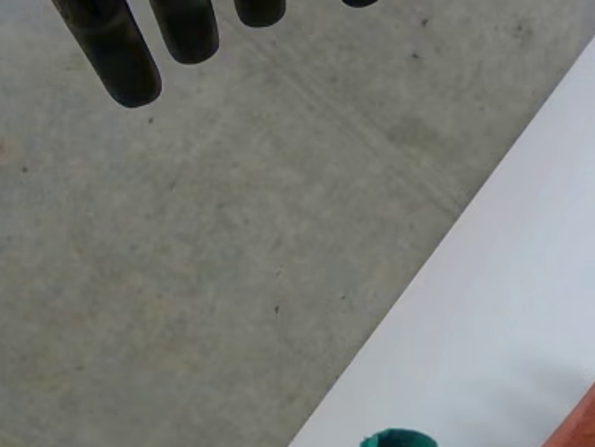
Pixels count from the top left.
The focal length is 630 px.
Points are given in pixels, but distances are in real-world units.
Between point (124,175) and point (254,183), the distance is 0.126 m.
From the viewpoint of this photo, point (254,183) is 0.657 m away.
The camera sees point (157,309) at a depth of 0.645 m.
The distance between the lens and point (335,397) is 0.638 m.
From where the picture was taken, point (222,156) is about 0.651 m away.
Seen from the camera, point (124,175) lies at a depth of 0.637 m.
